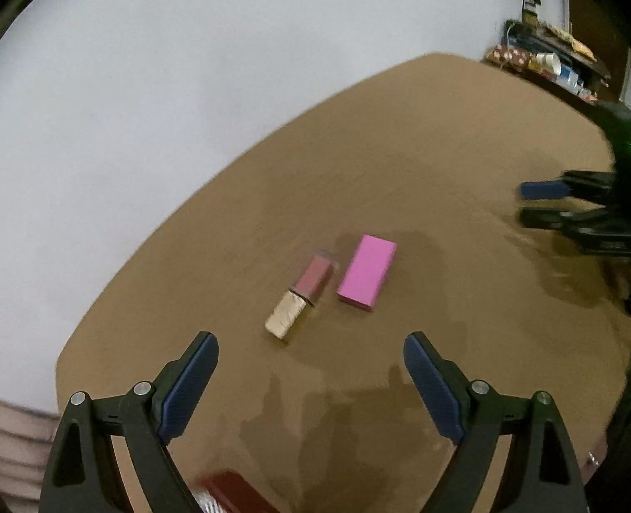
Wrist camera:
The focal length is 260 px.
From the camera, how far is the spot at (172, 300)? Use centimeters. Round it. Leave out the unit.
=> 24
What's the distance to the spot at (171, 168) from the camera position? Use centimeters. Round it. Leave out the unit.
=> 28
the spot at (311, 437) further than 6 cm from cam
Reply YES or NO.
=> YES.
